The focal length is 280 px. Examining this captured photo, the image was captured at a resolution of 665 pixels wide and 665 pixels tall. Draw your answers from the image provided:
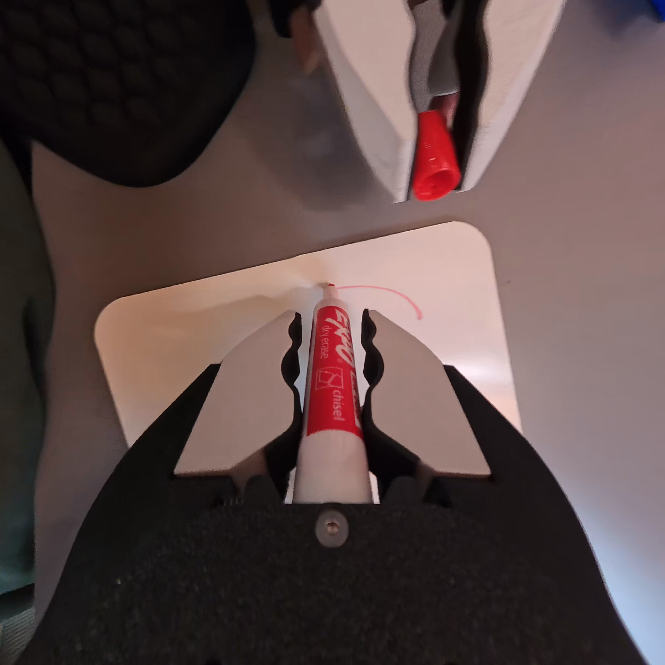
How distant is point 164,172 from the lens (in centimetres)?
15.0

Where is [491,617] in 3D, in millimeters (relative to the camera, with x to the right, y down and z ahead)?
(23, 41, 40)

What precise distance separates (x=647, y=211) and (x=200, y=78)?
0.846 feet

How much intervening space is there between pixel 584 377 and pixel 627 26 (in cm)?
20.0

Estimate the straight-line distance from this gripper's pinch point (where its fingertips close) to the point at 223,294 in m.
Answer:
0.066

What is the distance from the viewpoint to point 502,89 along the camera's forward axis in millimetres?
84

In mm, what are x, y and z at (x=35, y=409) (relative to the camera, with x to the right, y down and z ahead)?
(-164, 42, 154)

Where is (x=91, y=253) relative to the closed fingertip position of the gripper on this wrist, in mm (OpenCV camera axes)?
(-135, -36, 13)

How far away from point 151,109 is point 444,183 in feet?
0.474

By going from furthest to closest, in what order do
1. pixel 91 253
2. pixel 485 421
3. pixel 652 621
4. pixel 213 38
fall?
pixel 652 621, pixel 91 253, pixel 213 38, pixel 485 421

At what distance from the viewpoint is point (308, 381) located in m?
0.092

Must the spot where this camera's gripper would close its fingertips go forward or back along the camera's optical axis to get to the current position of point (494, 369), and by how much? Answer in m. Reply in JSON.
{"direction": "forward", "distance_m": 0.025}

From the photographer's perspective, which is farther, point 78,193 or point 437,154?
point 78,193

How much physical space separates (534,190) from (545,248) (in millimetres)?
34

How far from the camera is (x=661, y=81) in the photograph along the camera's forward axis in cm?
15.9

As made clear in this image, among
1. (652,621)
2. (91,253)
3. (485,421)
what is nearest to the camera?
(485,421)

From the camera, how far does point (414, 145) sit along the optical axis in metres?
0.091

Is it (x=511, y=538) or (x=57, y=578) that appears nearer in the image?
(x=511, y=538)

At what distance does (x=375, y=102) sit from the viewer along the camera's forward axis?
83 millimetres

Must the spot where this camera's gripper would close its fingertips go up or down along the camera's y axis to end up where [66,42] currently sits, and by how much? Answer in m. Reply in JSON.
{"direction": "up", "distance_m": 0.128}

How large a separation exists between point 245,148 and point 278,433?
0.517 ft

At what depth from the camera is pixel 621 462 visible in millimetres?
177

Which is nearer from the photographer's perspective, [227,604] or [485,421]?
[227,604]

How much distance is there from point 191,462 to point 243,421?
0.048 ft

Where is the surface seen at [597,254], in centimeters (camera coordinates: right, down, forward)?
(15.8, -4.7, 16.6)

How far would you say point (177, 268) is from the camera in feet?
0.524

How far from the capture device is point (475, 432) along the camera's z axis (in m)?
0.071
